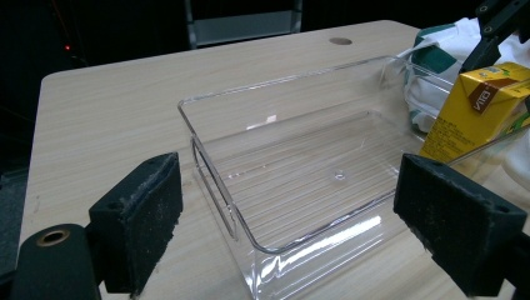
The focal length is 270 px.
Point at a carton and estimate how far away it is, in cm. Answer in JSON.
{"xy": [484, 109], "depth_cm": 19.6}
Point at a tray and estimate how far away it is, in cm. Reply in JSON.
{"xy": [303, 136], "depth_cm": 33.0}
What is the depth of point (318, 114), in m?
0.366
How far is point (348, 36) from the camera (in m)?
0.612
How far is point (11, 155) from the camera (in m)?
1.173
